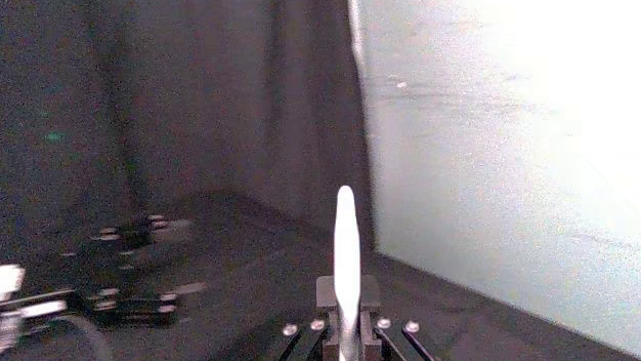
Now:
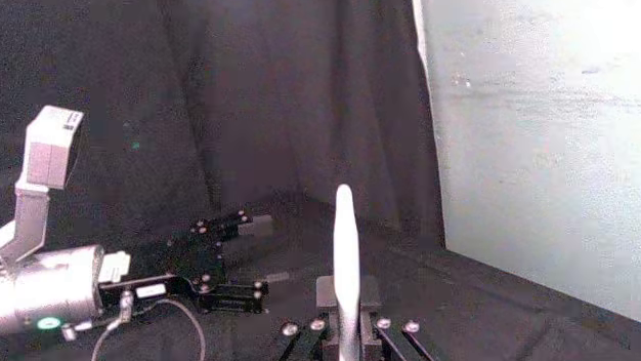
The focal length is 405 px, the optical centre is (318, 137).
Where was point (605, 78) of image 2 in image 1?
[525, 85]
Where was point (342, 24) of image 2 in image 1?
[278, 18]
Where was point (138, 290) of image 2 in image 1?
[27, 309]
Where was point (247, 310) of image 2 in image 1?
[154, 325]
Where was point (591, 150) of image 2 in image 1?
[511, 152]
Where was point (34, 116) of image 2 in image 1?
out of view
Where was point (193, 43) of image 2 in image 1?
[114, 28]
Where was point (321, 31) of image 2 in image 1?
[255, 24]
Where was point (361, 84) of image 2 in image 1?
[297, 81]
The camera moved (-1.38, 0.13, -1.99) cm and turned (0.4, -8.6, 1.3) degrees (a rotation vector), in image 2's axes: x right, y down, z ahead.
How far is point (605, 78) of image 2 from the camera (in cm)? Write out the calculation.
Match in image 1: (525, 85)
Lens distortion: small
Without the rotation = (525, 85) rotated by (-0.4, 8.6, -1.3) degrees = (607, 77)
Shift in x = 607 - 605 = 2 px, too small to triangulate
Depth by eye ≈ 60.5 cm
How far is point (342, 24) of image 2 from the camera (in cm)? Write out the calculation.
Match in image 1: (278, 18)
Lens distortion: small
Without the rotation = (278, 18) rotated by (-0.4, 8.6, -1.3) degrees = (336, 22)
Shift in x = 336 - 342 = -6 px, too small to triangulate
Depth by eye ≈ 84.9 cm
